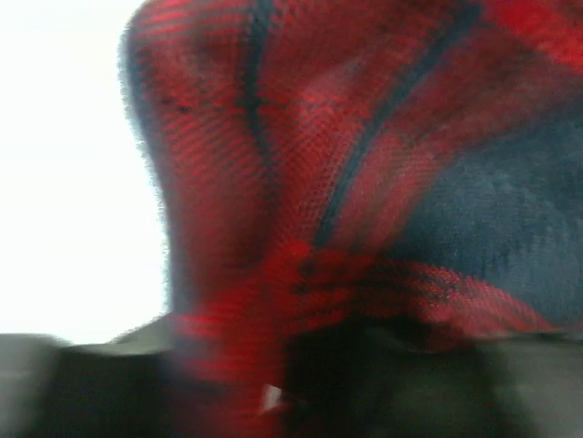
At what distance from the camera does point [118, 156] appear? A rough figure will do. Depth: 0.21 m.
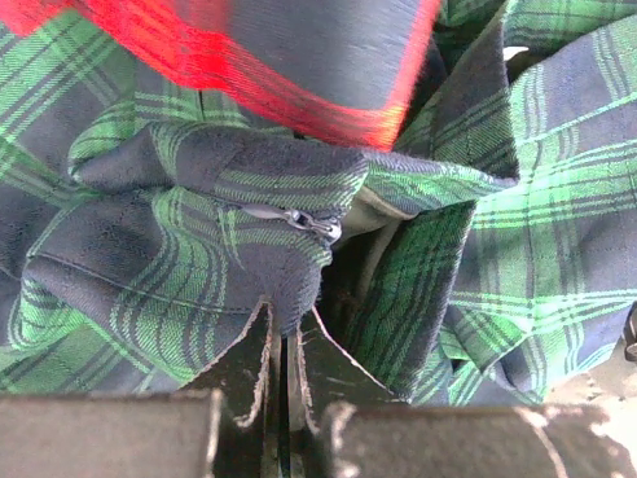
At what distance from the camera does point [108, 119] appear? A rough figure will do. Depth: 0.25 m.
